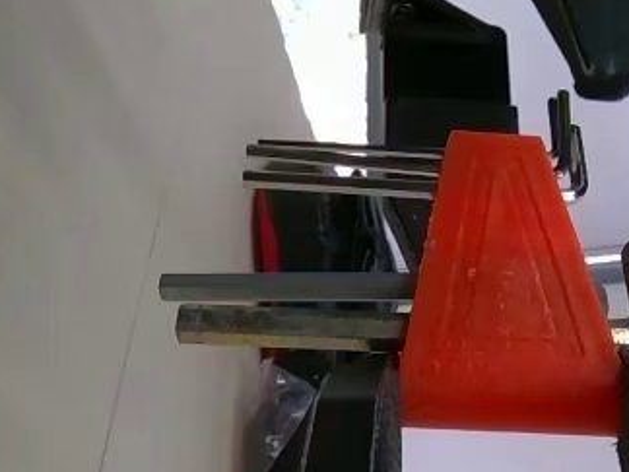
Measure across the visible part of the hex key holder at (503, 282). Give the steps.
Actual span ≈ 2.4 cm
Opposite edges: (415, 279), (596, 286)
Apparent span = sqrt((596 - 415)^2 + (286 - 279)^2) = 181 px
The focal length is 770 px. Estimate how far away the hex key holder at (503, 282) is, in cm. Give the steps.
Depth = focal length * actual span / apparent span = 770 * 2.4 / 181 = 10.2 cm
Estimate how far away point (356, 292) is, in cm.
11.1
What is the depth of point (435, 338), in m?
0.097
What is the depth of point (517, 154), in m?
0.121
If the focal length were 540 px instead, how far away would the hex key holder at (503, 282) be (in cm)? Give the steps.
Depth = focal length * actual span / apparent span = 540 * 2.4 / 181 = 7.2 cm
